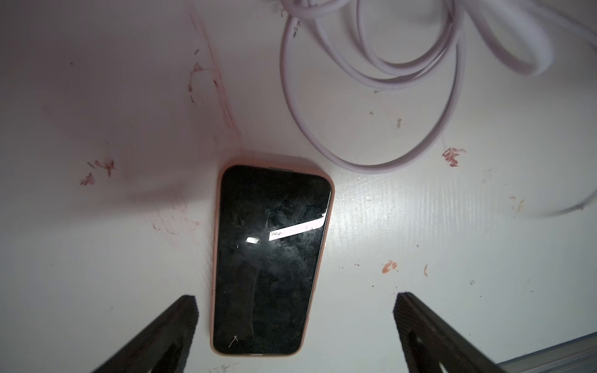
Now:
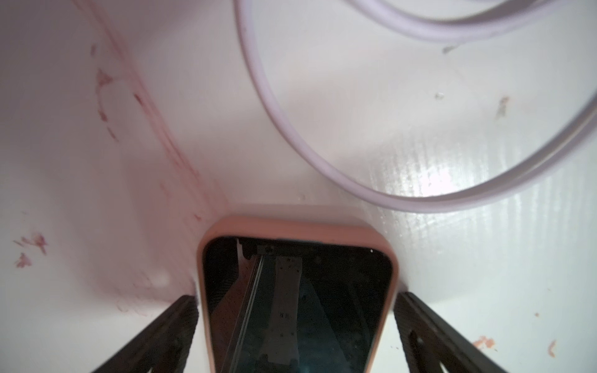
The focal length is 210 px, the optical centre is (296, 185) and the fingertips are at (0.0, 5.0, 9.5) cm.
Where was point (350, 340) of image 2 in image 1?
[307, 242]
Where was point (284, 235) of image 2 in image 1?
[276, 167]
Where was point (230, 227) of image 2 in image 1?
[246, 161]
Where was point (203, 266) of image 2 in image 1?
[221, 184]
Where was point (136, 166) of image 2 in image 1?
[201, 122]
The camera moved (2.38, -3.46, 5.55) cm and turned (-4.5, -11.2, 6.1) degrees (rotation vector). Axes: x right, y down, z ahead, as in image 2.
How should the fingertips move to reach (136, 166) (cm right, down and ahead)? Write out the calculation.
Same point in image 1: (201, 122)
Lens distortion: small
Without the rotation = (201, 122) rotated by (4.5, 11.2, -6.1) degrees = (239, 117)
Shift in x = 239 - 136 = 103 px
Pixels from centre = 239 - 296 = -57 px
Depth = (focal length × move right - pixels from centre × move ahead) / shift = (210 × 2.38 - (-57) × 5.55) / 103 = (499.8 - (-316.35)) / 103 = 816.15 / 103 = 7.9 cm
Right of the camera = (x - centre x) × depth / focal length = (136 - 296) × 7.9 / 210 = -6.0 cm
Down from the camera = (y - centre y) × depth / focal length = (166 - 185) × 7.9 / 210 = -0.7 cm
From the fingertips = (right, down, depth) - fingertips = (-6.0, -0.7, 7.9) - (0.0, 5.0, 9.5) = (-6.0, -5.7, -1.6) cm
Would closing now pinch that exact spot? no
